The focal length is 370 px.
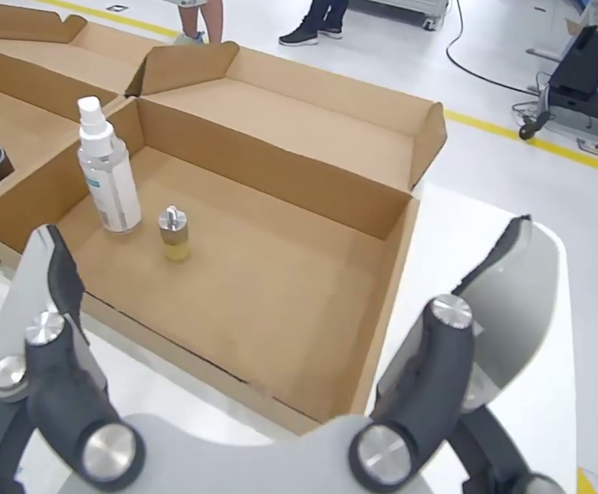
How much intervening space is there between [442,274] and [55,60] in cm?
55.4

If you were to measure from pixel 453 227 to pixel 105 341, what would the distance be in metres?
0.369

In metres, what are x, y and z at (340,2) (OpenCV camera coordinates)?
(0.235, -1.354, 1.894)

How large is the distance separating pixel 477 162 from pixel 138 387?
1.538 metres

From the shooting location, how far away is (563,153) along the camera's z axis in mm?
1618

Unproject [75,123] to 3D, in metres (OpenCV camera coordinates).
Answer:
(-0.293, -0.160, 0.436)

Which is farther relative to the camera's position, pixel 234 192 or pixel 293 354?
pixel 234 192

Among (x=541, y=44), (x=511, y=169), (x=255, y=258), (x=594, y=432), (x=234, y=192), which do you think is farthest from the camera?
(x=541, y=44)

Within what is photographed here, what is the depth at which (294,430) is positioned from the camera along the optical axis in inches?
10.31

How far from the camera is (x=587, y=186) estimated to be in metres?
1.487

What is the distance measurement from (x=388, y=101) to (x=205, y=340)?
0.411 meters

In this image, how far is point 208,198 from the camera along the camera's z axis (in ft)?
1.294

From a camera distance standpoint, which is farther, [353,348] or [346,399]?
[353,348]

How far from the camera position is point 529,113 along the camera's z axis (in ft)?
5.643

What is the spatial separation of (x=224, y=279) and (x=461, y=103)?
1.823m

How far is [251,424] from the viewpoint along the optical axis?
0.904 ft

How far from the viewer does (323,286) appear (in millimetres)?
351

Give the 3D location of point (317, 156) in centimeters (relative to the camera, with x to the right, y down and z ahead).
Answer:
(1.8, -9.2, 36.7)

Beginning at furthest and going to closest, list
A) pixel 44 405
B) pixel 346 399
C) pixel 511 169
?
pixel 511 169, pixel 346 399, pixel 44 405

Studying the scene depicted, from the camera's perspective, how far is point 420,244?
40.5cm

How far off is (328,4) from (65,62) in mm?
1841

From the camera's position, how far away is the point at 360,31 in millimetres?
2209

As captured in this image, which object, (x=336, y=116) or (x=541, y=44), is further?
(x=541, y=44)
